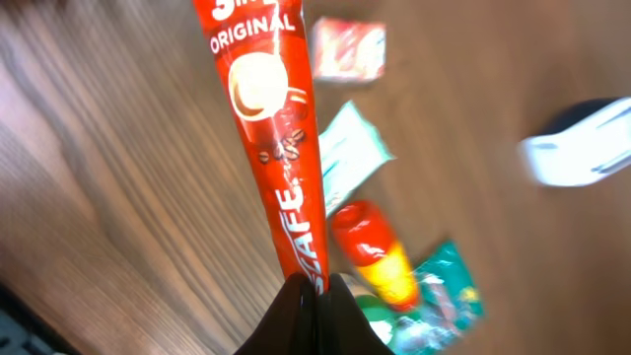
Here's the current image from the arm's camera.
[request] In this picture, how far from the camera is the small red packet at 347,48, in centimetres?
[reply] 32.5 cm
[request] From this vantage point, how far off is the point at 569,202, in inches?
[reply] 20.7 in
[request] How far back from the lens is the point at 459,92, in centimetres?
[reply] 41.7 cm
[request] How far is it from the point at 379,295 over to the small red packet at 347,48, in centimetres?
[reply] 27.3 cm
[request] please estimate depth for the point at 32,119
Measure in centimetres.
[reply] 26.2 cm
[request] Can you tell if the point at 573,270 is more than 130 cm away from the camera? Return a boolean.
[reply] false
